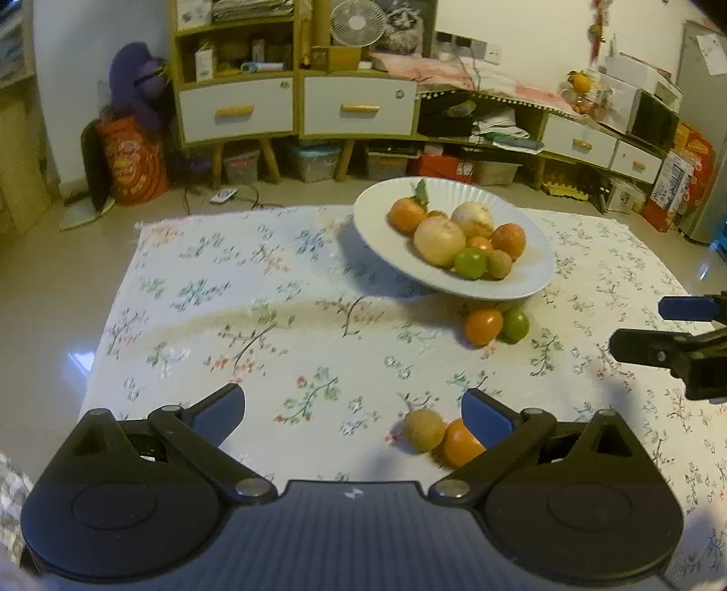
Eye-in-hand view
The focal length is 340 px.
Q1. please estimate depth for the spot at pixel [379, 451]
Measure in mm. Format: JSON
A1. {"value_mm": 201}

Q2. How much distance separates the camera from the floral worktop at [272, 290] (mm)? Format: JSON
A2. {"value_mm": 274}

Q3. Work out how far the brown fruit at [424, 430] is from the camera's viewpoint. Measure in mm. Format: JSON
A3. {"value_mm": 191}

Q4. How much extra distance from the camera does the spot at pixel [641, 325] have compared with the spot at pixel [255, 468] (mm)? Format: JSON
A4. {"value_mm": 102}

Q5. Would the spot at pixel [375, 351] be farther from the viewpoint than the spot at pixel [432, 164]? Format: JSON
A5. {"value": false}

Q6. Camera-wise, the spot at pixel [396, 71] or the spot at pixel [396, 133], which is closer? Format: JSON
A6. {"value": "spot at pixel [396, 71]"}

